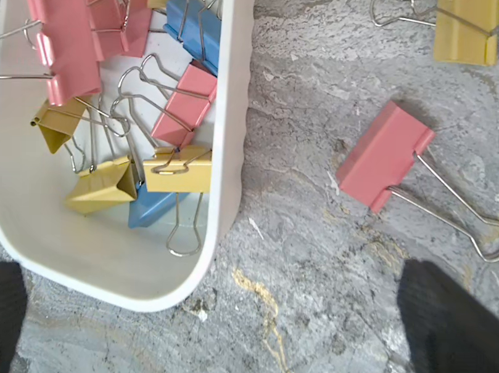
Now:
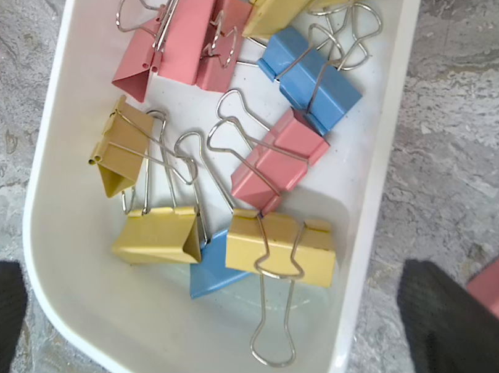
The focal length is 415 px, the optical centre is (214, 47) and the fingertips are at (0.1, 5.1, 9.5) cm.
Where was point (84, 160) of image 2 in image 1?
[26, 124]
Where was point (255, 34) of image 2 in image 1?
[155, 5]
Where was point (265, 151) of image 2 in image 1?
[173, 96]
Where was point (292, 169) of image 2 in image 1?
[198, 107]
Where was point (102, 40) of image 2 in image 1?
[34, 35]
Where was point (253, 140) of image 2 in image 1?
[167, 91]
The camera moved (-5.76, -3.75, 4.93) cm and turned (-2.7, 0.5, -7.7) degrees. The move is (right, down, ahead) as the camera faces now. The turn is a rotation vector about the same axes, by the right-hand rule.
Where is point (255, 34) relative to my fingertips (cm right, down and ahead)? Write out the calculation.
In image 1: (155, 5)
Lens distortion: small
With the camera's turn undone = (155, 5) rotated by (2.7, -0.5, 7.7) degrees = (158, -23)
Shift in x = 158 - 255 = -97 px
Pixels from centre = 158 - 214 = -56 px
Depth = (focal length · move right - pixels from centre · move ahead) / shift = (415 · (-5.76) - (-56) · 4.93) / (-97) = (-2390.4 - (-276.08)) / (-97) = -2114.32 / (-97) = 21.8 cm
Right of the camera = (x - centre x) · depth / focal length = (255 - 214) · 21.8 / 415 = 2.2 cm
Down from the camera = (y - centre y) · depth / focal length = (34 - 47) · 21.8 / 415 = -0.7 cm
Offset = (right, down, depth) - fingertips = (2.2, -0.7, 21.8) - (0.1, 5.1, 9.5) = (2.1, -5.8, 12.3) cm
Would closing now pinch that exact spot? no
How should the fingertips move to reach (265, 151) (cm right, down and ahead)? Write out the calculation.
In image 1: (173, 96)
Lens distortion: small
With the camera's turn undone = (173, 96) rotated by (2.7, -0.5, 7.7) degrees = (165, 70)
Shift in x = 165 - 265 = -100 px
Pixels from centre = 165 - 214 = -49 px
Depth = (focal length · move right - pixels from centre · move ahead) / shift = (415 · (-5.76) - (-49) · 4.93) / (-100) = (-2390.4 - (-241.57)) / (-100) = -2148.83 / (-100) = 21.5 cm
Right of the camera ≈ 2.6 cm
Down from the camera ≈ 5.1 cm
Offset = (right, down, depth) - fingertips = (2.6, 5.1, 21.5) - (0.1, 5.1, 9.5) = (2.5, 0.0, 12.0) cm
Would closing now pinch that exact spot? no
